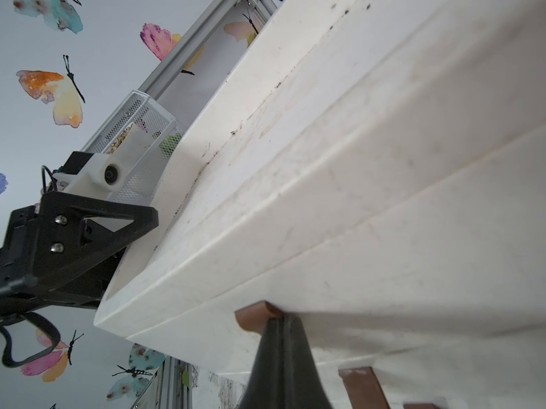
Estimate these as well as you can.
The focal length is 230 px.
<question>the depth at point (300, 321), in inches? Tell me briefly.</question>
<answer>Point (300, 321) has a depth from the camera of 3.5 inches.</answer>
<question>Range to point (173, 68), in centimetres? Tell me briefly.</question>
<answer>In camera coordinates, point (173, 68) has a depth of 45.8 centimetres.</answer>
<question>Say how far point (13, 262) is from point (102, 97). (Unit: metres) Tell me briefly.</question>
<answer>The segment joining point (13, 262) and point (102, 97) has a length of 0.440 metres.</answer>
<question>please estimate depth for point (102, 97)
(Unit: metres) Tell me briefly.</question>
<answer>The distance from the camera to point (102, 97) is 0.468 metres.</answer>
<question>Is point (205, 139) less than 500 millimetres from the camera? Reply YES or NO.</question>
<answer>YES</answer>
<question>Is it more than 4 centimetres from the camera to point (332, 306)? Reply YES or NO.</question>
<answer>YES</answer>
